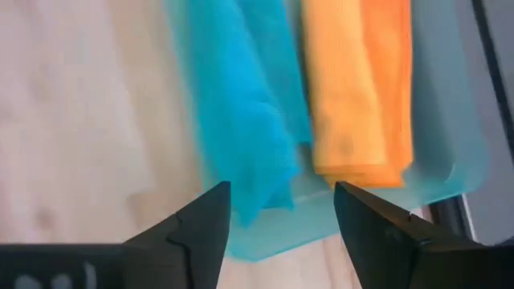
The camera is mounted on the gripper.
Which ways, and how much each, should the gripper shift so its fingertips land on the teal-blue towel at (241, 104)? Give it in cm. No need to be exact. Answer: left: 2 cm; up: 2 cm; forward: 6 cm
